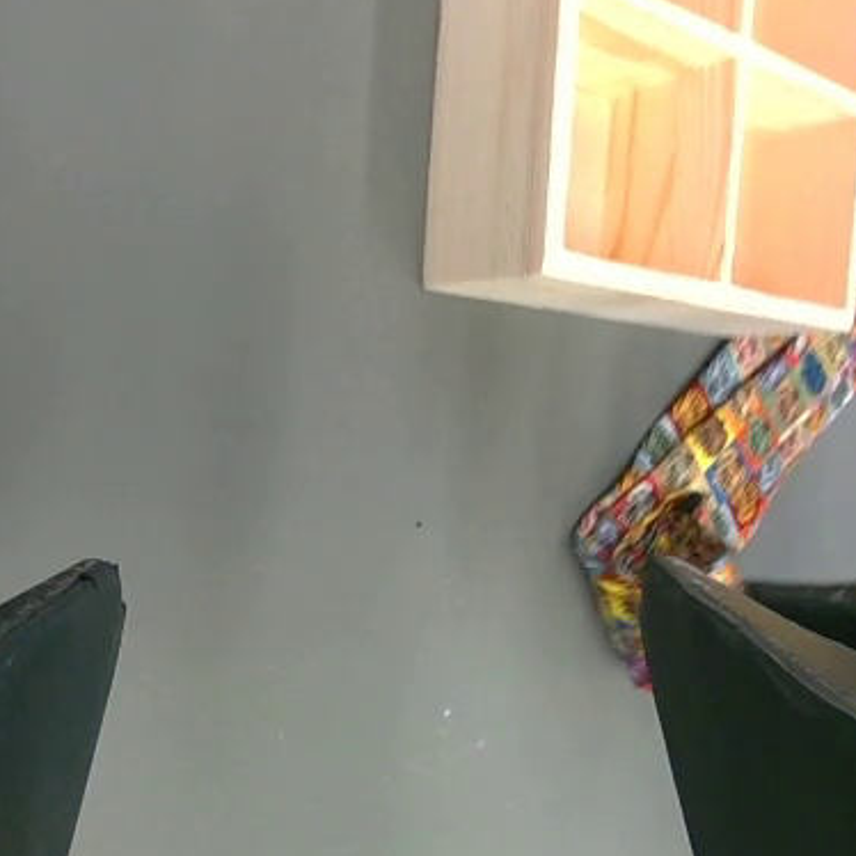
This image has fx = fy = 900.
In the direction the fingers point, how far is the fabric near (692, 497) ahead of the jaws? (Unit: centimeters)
13 centimeters
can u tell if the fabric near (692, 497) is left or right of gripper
Right
